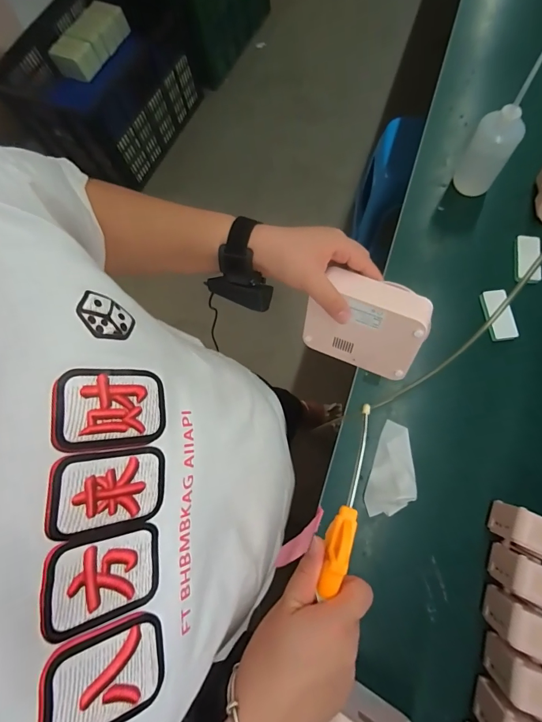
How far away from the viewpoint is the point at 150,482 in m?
0.217

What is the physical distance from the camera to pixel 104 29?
1.395 metres

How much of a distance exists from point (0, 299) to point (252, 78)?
74.58 inches

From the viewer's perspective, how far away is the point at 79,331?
8.14 inches

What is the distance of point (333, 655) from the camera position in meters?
0.278

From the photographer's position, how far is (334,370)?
1235 millimetres

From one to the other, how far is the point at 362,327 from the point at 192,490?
243 mm

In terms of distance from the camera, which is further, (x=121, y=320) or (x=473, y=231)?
(x=473, y=231)

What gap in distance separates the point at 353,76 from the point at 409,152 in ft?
2.996

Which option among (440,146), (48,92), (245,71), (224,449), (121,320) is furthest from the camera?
(245,71)

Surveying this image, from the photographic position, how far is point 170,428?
8.93 inches

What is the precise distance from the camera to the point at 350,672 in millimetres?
287

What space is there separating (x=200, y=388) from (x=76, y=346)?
0.291 feet

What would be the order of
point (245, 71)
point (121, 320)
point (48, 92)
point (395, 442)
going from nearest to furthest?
point (121, 320) < point (395, 442) < point (48, 92) < point (245, 71)

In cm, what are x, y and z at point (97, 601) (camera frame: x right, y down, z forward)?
(-8.4, 11.7, 19.9)

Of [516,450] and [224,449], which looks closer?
[224,449]

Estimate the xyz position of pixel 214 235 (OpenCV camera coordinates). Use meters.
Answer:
(-0.056, -0.128, 0.375)

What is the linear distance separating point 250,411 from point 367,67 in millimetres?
1935

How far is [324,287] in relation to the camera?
37.2 cm

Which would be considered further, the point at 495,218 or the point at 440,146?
the point at 440,146

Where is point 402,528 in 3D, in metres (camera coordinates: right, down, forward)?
(0.215, 0.269, 0.608)

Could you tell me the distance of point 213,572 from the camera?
253 millimetres

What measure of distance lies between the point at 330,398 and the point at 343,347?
2.724ft
